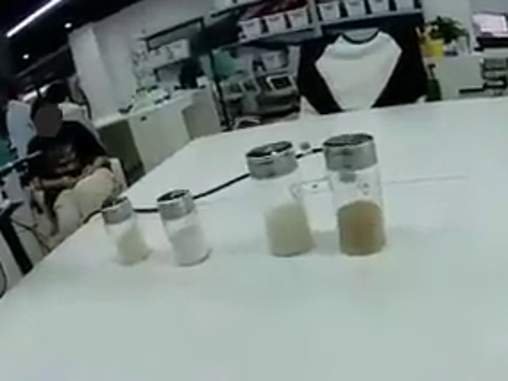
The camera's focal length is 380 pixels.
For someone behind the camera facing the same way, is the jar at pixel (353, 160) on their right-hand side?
yes

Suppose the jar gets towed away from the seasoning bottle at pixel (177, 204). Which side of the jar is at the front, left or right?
right

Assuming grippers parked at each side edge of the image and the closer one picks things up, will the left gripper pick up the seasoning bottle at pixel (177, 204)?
yes

